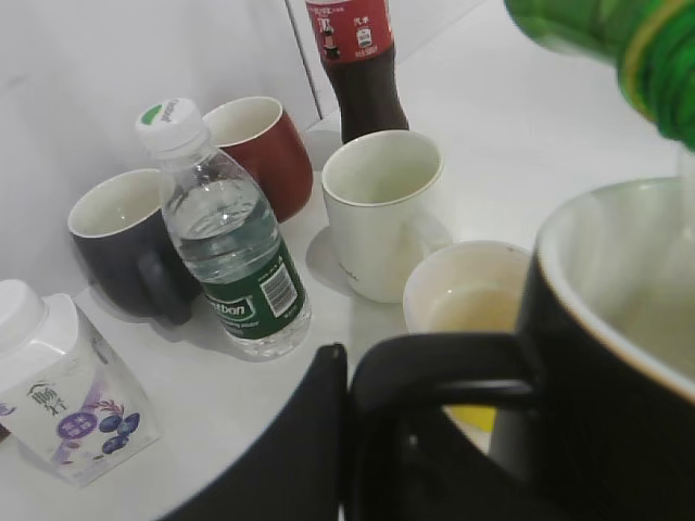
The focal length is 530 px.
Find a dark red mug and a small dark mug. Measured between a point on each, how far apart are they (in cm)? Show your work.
Dark red mug: at (262, 147), depth ≈ 42.2 cm
Small dark mug: at (121, 244), depth ≈ 35.2 cm
Gap in the image plane ≈ 11.2 cm
Depth gap = 42.2 - 35.2 = 7.0 cm
Distance = √(gap in the image plane² + depth gap²) = √(11.2² + 7.0²) = 13.2 cm
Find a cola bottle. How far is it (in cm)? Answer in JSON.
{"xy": [358, 60], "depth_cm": 40.6}
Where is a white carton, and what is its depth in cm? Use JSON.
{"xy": [54, 384], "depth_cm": 27.0}
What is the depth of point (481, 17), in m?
0.683
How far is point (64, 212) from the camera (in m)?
0.428
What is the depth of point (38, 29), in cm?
37.3
